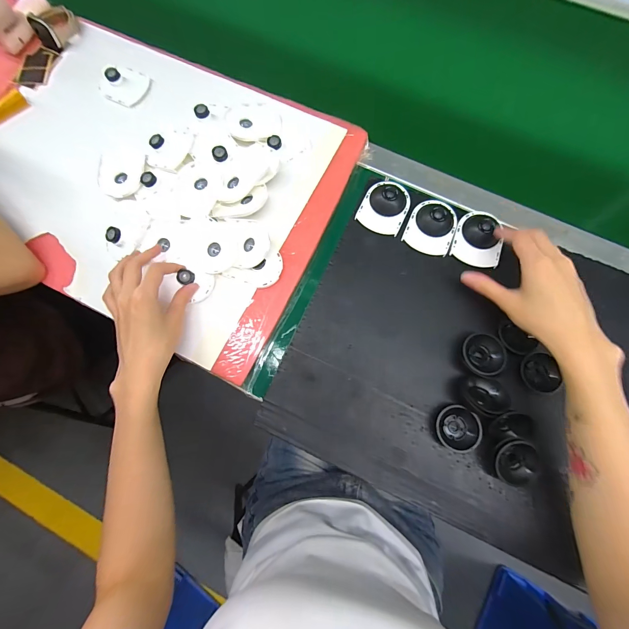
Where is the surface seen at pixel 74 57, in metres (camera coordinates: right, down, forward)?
(-0.372, -0.399, 0.466)

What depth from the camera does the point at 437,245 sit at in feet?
1.283

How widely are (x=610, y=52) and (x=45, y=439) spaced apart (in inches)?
71.40

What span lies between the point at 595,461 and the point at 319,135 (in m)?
0.477

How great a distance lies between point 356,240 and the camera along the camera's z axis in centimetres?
40.0

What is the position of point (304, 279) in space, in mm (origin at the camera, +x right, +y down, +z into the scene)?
(-13, -46, 391)

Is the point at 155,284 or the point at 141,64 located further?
the point at 141,64

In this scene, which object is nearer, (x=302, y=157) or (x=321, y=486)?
(x=302, y=157)

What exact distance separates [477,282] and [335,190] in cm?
22.0

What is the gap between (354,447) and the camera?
33.7 centimetres

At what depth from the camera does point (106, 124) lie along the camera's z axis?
434 millimetres

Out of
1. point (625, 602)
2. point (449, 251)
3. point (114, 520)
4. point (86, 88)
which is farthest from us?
point (86, 88)

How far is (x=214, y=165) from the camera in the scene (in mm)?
395

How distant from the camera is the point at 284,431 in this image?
34.5 centimetres

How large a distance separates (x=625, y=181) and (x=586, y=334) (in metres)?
0.638

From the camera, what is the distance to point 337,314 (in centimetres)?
37.8

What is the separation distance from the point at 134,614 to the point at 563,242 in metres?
0.619

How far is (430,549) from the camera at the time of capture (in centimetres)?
44.5

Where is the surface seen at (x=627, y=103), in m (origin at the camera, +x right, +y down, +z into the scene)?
(0.598, -0.404, 0.575)

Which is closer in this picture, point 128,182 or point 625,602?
point 625,602

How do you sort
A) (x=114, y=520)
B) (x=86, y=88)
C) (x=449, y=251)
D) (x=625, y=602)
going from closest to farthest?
1. (x=625, y=602)
2. (x=114, y=520)
3. (x=449, y=251)
4. (x=86, y=88)

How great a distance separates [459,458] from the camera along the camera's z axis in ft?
1.107

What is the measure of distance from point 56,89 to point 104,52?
9.1cm
